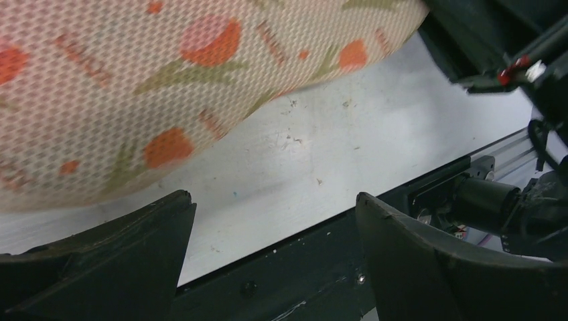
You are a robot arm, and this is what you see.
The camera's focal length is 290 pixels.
<question>how far is it pixel column 92, row 251 to pixel column 508, row 257
Use mm. Reply in plain English.</question>
<answer>Around 102 mm.</answer>
<question>Let me know the depth of pixel column 504, row 99. Use mm. Reply in plain English.</question>
<answer>I'd say 416 mm.</answer>
<question>How far is pixel column 92, row 251 from me, looking through this camera? Use mm. Reply in plain English.</question>
<answer>Close to 73 mm.</answer>
